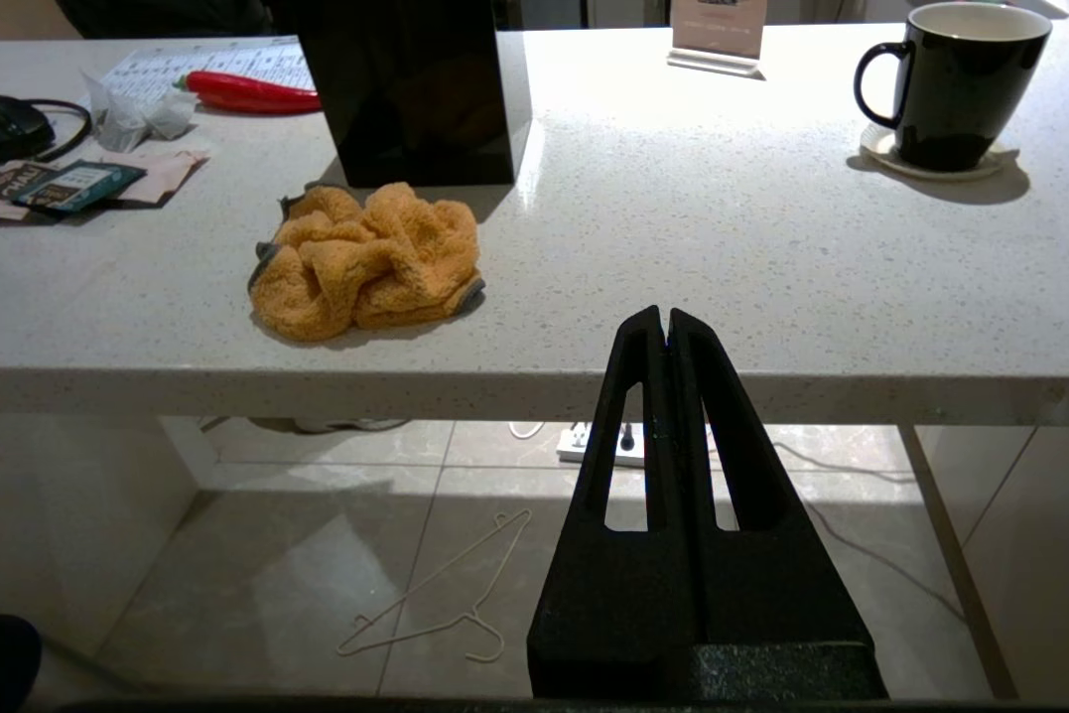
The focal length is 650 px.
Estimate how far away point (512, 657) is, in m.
1.14
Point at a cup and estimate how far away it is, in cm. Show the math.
Location: (951, 84)
Opposite edges: (883, 43), (1016, 109)
Apparent size = √((1016 − 883)² + (109 − 43)²) = 148 px
Physical size ≈ 10.5 cm
Distance from the camera = focal length × physical size / apparent size = 650 × 10.5 / 148 = 46.1 cm
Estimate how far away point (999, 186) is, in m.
0.48
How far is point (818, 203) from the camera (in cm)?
46.7
